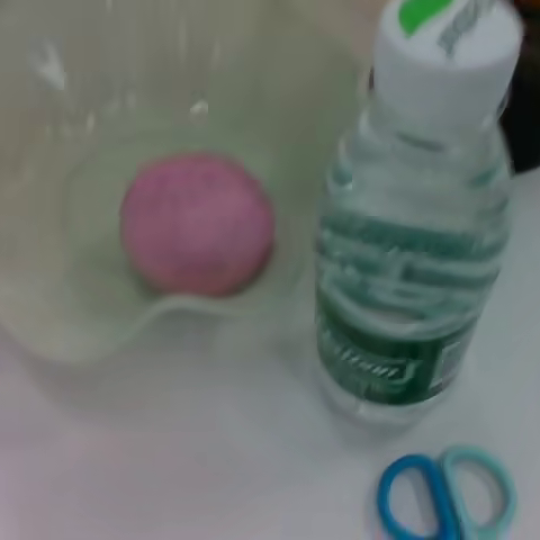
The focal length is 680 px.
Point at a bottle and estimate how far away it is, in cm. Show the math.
Location: (414, 225)
Edges: (321, 202), (507, 216)
Apparent span = √((507 − 321)² + (216 − 202)²) = 187 px
True span ≈ 5.4 cm
Depth = focal length × true span ÷ apparent span = 680 × 5.4 ÷ 187 = 19.6 cm
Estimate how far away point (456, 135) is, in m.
0.163
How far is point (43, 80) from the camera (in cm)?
36.2
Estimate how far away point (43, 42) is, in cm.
35.9
